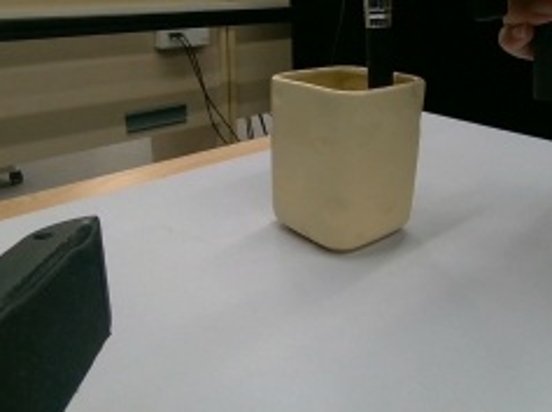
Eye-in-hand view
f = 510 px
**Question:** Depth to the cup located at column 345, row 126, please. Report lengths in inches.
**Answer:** Estimated at 11.8 in.

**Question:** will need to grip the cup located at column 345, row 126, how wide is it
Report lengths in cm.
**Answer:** 9.8 cm wide.

